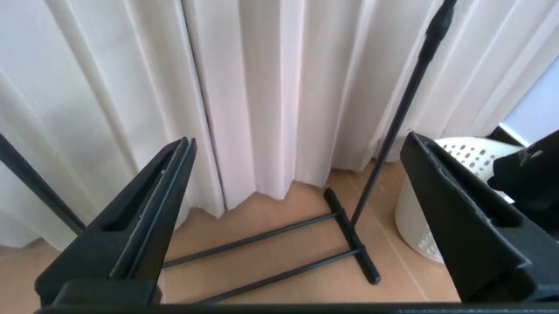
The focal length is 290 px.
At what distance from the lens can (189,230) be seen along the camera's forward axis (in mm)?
1128

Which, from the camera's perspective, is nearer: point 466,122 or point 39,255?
point 39,255

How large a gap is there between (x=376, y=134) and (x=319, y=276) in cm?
58.8

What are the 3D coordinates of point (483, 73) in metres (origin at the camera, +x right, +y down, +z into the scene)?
(0.801, -0.327, 1.098)

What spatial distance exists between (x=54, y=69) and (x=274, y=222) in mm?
856

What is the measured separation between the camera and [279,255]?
1.067 metres

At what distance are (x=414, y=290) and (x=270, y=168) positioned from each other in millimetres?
663

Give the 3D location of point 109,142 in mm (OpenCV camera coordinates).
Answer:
(-459, -41, 780)

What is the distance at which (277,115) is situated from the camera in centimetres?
87.2

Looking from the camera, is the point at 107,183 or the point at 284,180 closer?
the point at 107,183

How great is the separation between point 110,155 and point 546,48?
160.2 cm

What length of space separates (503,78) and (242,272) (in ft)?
4.219

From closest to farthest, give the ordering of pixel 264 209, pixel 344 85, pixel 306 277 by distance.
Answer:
pixel 344 85 → pixel 306 277 → pixel 264 209

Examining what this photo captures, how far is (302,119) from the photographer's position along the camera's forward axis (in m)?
1.009

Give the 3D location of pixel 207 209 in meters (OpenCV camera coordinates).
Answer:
(-0.269, 0.202, 1.109)

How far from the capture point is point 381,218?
118.3 cm

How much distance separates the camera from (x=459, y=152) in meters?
1.078

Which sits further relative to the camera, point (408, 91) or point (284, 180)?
point (284, 180)

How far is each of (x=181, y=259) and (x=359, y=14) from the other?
97.5 cm

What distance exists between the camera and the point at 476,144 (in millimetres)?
1047

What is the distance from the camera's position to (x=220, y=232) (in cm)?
112.5

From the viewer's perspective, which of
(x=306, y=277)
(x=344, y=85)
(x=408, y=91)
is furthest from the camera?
(x=306, y=277)

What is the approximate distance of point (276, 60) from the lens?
73.7cm
